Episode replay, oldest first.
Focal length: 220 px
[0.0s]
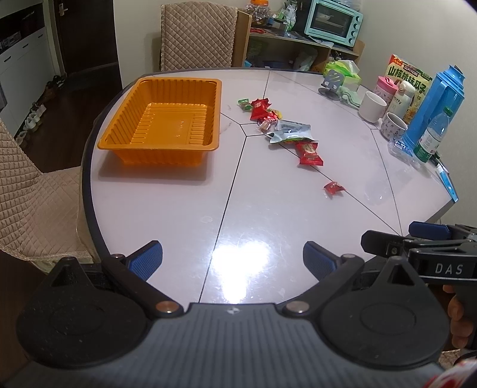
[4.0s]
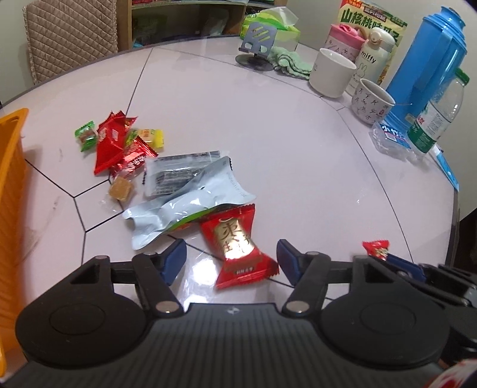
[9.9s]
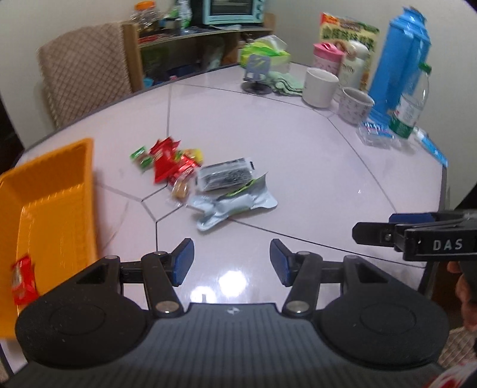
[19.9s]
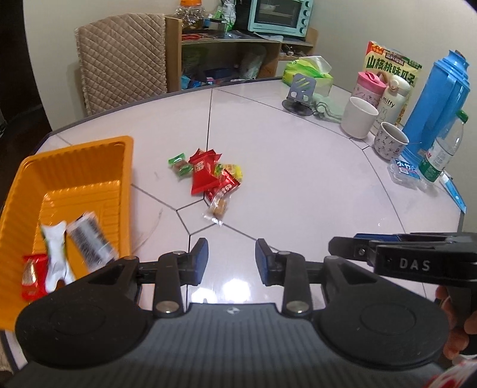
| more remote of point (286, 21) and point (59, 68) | Point (286, 21) |
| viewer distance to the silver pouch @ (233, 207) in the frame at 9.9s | 27.9 centimeters |
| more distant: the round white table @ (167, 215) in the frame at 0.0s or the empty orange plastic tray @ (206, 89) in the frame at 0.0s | The empty orange plastic tray |
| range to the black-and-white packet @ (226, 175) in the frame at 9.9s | 30.8 centimeters |
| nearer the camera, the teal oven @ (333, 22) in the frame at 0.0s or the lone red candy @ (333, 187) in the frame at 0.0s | The lone red candy |
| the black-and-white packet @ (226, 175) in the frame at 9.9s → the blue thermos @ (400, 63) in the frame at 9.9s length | 49.1 centimeters |
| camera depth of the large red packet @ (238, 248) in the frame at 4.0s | 16.6 centimeters |
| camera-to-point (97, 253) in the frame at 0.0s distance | 28.6 centimeters |
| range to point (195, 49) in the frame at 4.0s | 43.8 centimeters |
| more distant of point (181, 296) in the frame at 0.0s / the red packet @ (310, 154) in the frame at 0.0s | The red packet @ (310, 154) in the frame at 0.0s |
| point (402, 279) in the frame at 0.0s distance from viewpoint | 6.7 centimeters |
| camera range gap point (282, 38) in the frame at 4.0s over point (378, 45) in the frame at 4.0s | 13.5 centimeters |
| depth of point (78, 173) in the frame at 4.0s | 20.7 centimeters |
